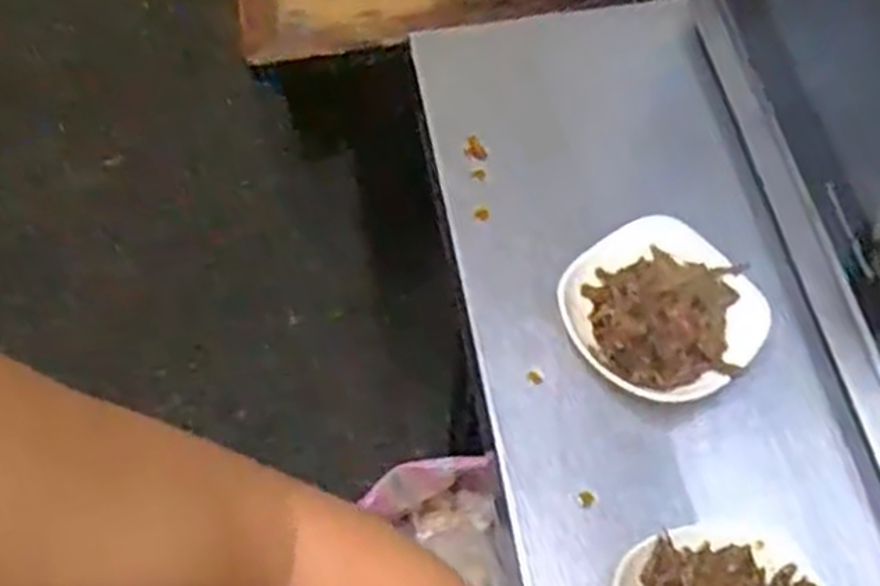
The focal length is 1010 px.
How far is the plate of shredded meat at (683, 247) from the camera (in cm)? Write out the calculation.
Endpoints: (589, 246), (727, 384)
Physical size: about 10.9 cm
Size in pixels = sqrt((727 - 589)^2 + (384 - 246)^2) = 195 px
Distance from the camera = focal length * physical size / size in pixels = 1010 * 10.9 / 195 = 56.5 cm
